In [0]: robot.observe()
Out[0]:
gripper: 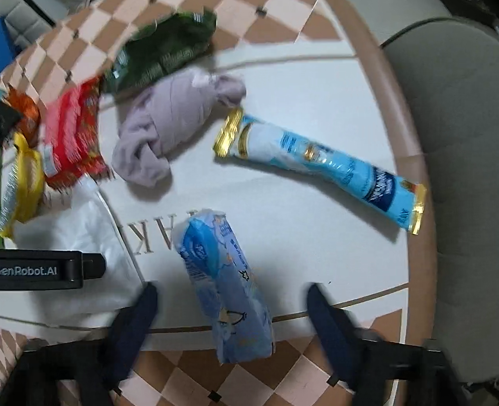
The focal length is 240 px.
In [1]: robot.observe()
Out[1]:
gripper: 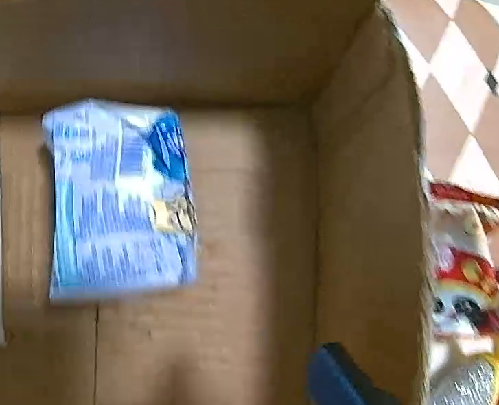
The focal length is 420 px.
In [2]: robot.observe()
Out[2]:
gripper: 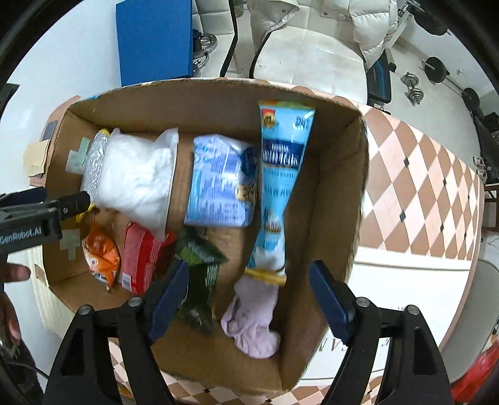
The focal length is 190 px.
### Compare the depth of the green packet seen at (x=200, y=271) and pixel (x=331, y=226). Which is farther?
I'd go with the green packet seen at (x=200, y=271).

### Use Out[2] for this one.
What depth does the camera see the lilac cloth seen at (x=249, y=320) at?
Around 170 millimetres.

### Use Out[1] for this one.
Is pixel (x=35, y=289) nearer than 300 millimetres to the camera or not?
Yes

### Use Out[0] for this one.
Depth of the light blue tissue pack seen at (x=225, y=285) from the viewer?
About 151 millimetres.

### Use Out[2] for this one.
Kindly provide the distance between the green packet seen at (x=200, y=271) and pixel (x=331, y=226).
About 138 millimetres, straight-line.

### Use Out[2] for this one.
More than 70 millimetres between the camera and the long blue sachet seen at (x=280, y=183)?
Yes

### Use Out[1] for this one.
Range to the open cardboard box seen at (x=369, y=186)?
Looks like 165 millimetres.

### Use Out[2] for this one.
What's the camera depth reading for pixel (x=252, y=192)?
The camera is 208 millimetres from pixel (x=252, y=192).

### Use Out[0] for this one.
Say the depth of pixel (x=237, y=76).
About 196 millimetres.

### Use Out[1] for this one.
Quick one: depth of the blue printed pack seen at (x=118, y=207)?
It's roughly 191 millimetres from the lens.

